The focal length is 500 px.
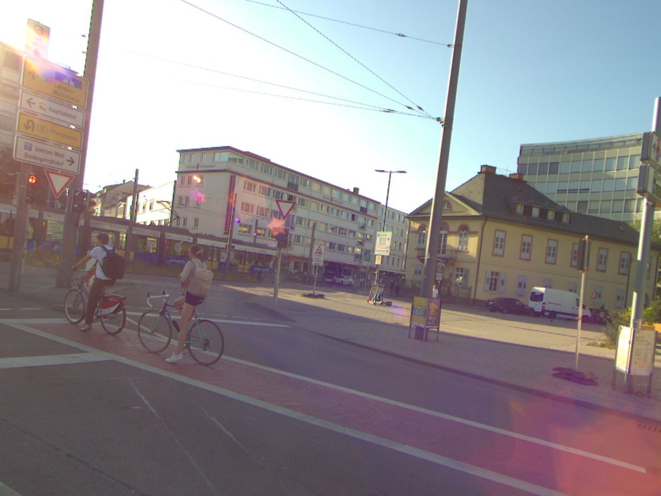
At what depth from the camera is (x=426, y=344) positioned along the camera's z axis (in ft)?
46.3

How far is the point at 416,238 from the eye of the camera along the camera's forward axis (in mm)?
57715

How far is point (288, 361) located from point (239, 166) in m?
60.6

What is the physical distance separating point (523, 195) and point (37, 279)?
51903mm

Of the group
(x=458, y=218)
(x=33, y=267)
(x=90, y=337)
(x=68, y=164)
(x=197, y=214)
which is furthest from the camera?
(x=197, y=214)

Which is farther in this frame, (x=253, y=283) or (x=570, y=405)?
(x=253, y=283)

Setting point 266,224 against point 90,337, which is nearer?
point 90,337

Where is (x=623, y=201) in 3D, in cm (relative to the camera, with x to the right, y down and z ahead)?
(4464, -678, 7802)

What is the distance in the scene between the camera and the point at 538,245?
53.9m

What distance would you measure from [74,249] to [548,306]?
128ft

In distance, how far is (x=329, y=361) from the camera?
9.54m

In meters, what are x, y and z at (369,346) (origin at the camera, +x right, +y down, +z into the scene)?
(0.95, 2.35, 12.23)

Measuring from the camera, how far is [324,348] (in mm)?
11273

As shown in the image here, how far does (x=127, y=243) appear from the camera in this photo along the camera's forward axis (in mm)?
32348

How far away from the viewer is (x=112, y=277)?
879cm

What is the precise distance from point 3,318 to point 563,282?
55985 millimetres

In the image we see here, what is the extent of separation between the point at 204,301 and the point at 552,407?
19.2 ft

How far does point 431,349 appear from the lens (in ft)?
43.0

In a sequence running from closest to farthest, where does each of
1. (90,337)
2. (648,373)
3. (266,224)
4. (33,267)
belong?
1. (90,337)
2. (648,373)
3. (33,267)
4. (266,224)

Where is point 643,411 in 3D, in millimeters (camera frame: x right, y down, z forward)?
(5312, 2673, 8486)

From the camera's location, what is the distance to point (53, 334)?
815 cm

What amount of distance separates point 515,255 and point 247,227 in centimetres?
3519

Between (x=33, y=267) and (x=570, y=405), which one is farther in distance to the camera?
(x=33, y=267)
